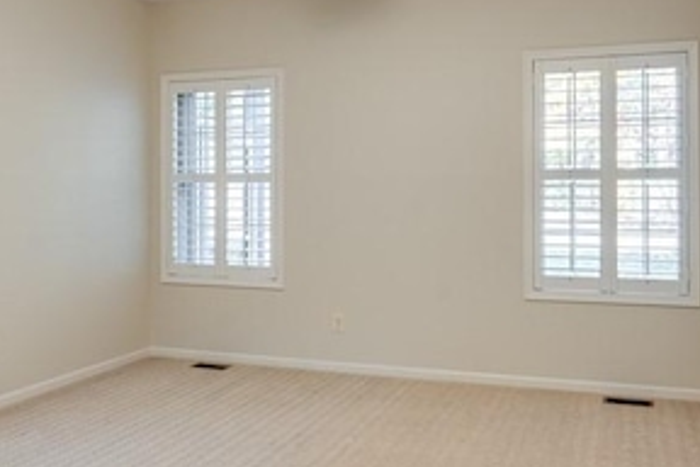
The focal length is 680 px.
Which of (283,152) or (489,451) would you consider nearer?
(489,451)

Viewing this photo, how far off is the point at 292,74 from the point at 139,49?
1.25 meters

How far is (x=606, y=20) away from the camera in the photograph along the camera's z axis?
4.01 meters

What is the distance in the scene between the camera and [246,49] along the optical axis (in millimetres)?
4914

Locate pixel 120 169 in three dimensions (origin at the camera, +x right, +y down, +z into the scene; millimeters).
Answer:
(-1648, -486, 4967)

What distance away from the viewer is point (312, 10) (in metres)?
4.70

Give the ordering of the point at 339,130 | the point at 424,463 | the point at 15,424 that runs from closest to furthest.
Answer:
1. the point at 424,463
2. the point at 15,424
3. the point at 339,130

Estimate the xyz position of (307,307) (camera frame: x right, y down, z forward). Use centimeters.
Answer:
(-28, 51, 485)

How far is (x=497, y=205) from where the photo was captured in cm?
432

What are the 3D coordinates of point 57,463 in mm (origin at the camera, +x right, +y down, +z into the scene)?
(-1333, 1040, 3269)

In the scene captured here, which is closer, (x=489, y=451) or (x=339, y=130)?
(x=489, y=451)

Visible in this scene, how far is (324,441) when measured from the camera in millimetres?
3487

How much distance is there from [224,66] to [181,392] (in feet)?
7.59

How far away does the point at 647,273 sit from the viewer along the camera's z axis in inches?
159

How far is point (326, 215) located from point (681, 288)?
7.64 feet

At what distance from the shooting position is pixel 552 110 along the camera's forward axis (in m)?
4.17

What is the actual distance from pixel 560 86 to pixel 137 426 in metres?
3.16

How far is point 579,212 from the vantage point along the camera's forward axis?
13.6 feet

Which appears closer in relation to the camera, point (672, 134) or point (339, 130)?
point (672, 134)

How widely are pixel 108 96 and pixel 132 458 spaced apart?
8.56ft

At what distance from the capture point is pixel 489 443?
3398mm

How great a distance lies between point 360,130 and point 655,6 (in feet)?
6.63

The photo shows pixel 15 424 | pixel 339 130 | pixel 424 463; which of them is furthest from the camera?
pixel 339 130
